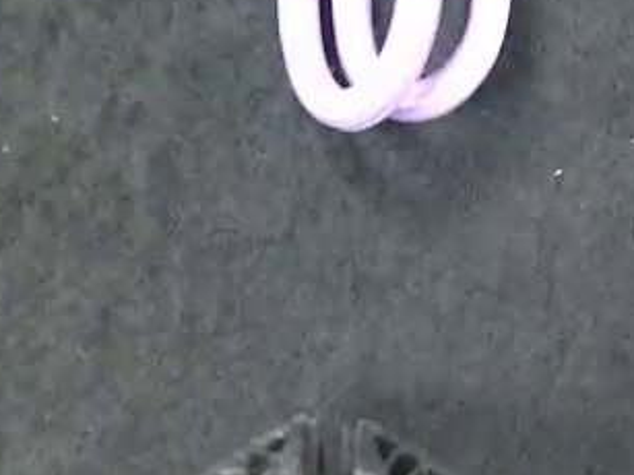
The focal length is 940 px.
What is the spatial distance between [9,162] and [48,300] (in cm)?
2.2

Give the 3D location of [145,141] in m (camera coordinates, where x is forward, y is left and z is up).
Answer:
(0.149, 0.026, 0.015)

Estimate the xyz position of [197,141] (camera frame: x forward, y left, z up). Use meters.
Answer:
(0.149, 0.018, 0.015)

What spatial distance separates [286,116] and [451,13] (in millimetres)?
31

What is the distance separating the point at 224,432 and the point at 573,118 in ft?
0.244

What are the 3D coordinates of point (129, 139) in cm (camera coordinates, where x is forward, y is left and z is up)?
(14.9, 2.9, 1.5)

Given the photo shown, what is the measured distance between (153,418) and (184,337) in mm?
13

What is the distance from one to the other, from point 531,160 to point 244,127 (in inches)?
1.80

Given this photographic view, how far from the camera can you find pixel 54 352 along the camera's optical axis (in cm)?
14.5

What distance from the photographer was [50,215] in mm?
148

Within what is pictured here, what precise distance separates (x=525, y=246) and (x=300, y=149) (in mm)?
39

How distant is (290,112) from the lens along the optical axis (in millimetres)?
150

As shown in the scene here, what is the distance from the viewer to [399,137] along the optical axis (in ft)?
0.491

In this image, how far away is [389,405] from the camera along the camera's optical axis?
0.145 m

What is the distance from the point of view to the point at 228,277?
0.147m

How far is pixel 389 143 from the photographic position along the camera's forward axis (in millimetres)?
149

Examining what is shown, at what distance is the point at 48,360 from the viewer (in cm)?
14.5

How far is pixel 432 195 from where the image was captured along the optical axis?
14.8 cm
